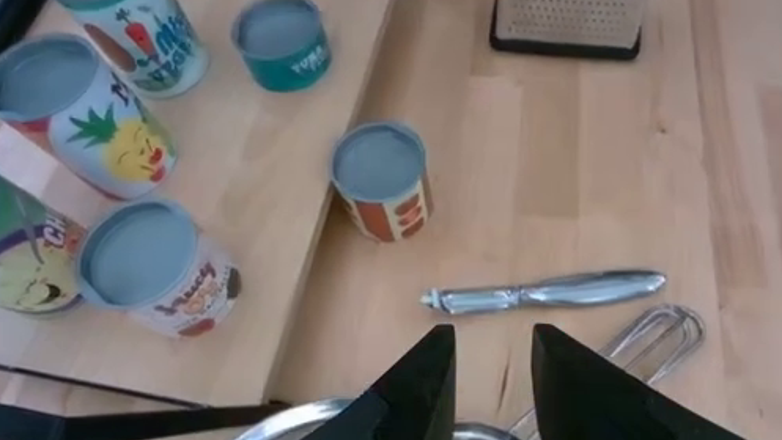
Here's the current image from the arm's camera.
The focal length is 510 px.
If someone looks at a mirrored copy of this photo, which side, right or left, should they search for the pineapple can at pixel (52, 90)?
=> right
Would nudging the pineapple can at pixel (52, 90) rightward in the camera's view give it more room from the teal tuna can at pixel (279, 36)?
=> no
